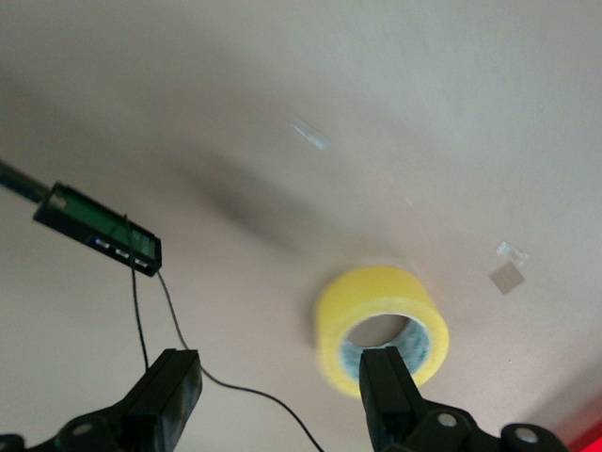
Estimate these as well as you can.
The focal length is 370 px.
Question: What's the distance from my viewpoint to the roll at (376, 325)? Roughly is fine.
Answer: 35 cm

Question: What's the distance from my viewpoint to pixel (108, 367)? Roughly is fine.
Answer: 36 cm

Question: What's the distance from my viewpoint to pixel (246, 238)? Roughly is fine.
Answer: 31 cm

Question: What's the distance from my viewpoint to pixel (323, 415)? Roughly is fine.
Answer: 40 cm

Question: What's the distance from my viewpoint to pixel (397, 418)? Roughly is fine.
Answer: 11 cm

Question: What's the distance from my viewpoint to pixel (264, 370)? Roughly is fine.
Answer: 37 cm

